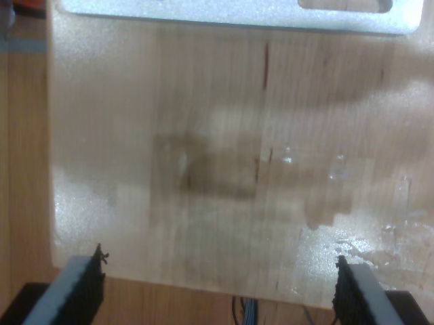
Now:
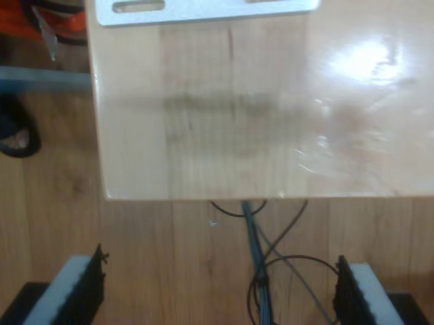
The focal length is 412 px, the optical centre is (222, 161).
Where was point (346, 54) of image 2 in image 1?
out of view
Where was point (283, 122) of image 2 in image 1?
[332, 196]
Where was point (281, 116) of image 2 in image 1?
[330, 187]
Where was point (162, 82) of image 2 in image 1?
[153, 111]
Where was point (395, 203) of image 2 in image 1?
hidden
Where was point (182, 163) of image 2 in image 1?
[170, 232]
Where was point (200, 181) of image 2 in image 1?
[193, 261]
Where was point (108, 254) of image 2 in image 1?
hidden
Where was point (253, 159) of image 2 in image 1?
[277, 242]
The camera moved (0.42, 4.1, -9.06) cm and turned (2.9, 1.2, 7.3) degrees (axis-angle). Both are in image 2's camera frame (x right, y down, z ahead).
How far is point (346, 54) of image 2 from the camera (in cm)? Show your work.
Same point in image 1: out of view, so can't triangulate
Depth ≈ 24.2 cm
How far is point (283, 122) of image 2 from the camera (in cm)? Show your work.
Same point in image 1: (332, 196)
Lens distortion: small
Corrected for the turn = (332, 196) rotated by (-2.9, -1.2, -7.3) degrees = (328, 203)
Disparity in y = 203 − 122 = 81 px
Pixels from centre = 203 − 161 = 42 px
Depth = (focal length × move down − pixels from centre × move ahead) / disparity = (412 × 4.1 − 42 × (-9.06)) / 81 = (1689.2 − (-380.52)) / 81 = 2069.72 / 81 = 25.6 cm
